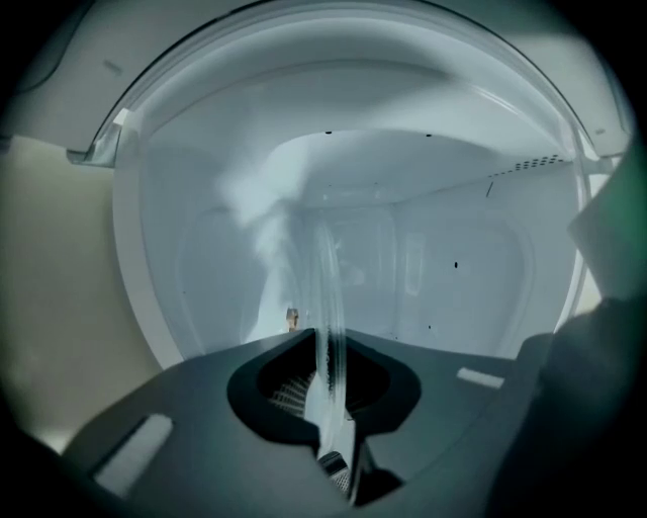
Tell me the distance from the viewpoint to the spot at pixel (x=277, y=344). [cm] 8.1 cm
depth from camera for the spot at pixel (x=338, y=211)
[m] 0.265 m
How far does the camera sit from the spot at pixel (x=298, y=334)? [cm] 9.5 cm
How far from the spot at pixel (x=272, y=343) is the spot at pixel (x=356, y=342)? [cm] 5.0 cm
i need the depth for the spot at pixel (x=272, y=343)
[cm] 8.2 cm
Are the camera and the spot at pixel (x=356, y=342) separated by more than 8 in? no
